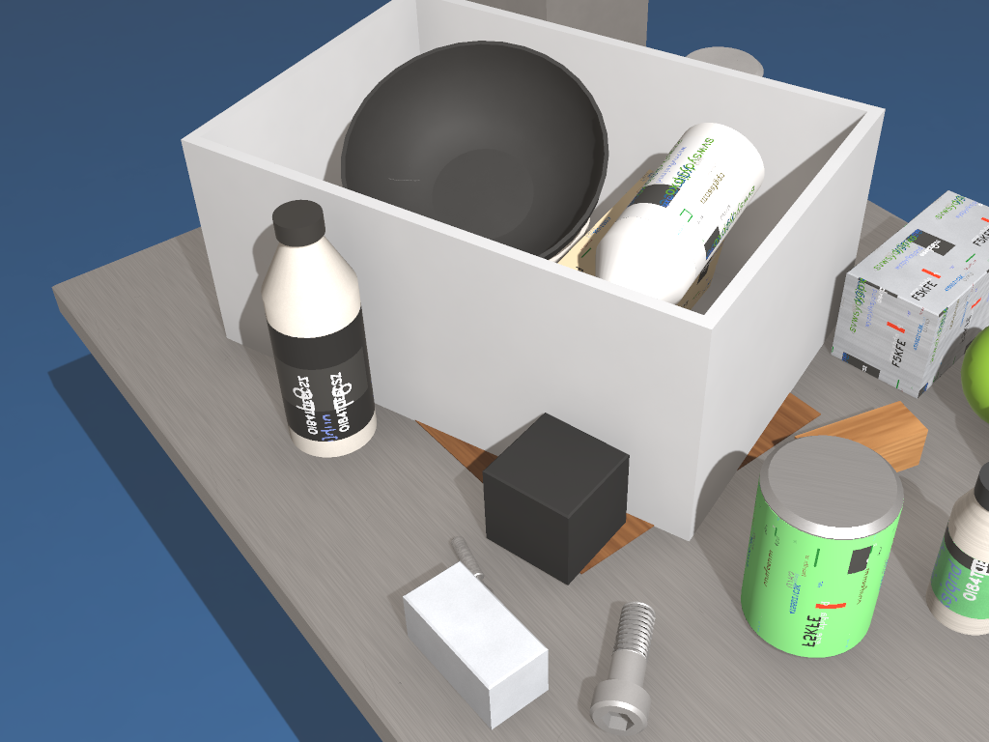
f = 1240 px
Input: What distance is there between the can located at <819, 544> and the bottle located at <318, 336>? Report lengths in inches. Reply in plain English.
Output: approx 12.6 inches
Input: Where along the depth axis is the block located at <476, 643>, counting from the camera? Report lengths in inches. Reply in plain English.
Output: Roughly 26.2 inches from the viewpoint.
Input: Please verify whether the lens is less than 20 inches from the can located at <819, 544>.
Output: no
